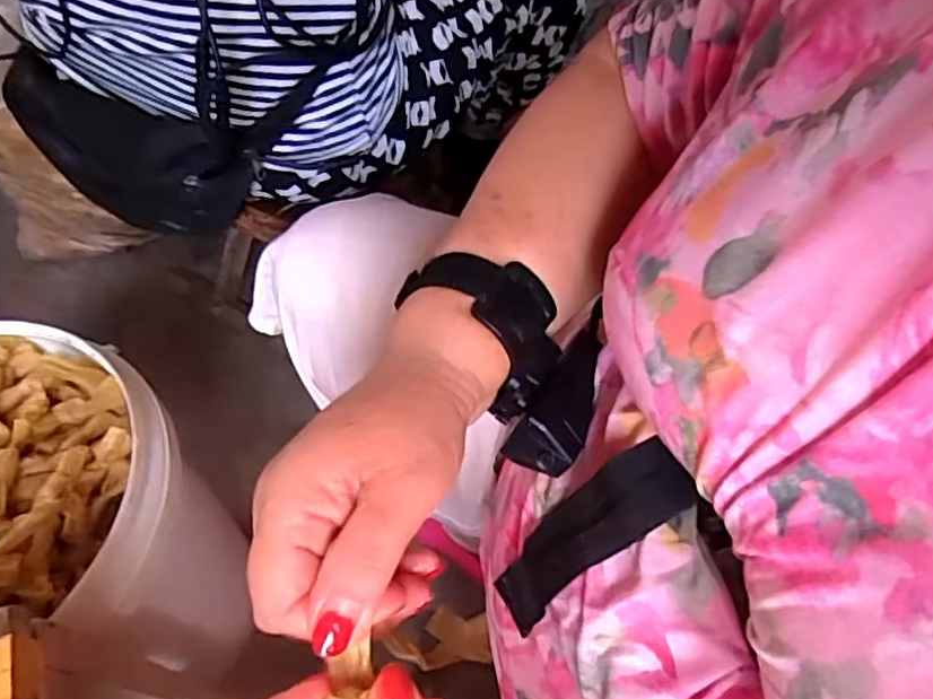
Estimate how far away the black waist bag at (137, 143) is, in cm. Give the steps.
Opposite edges: (2, 92), (248, 192)
Real size: about 24.8 cm
Apparent size = sqrt((248 - 2)^2 + (192 - 92)^2) = 266 px
Focal length: about 700 px
Depth = focal length * real size / apparent size = 700 * 24.8 / 266 = 65.3 cm
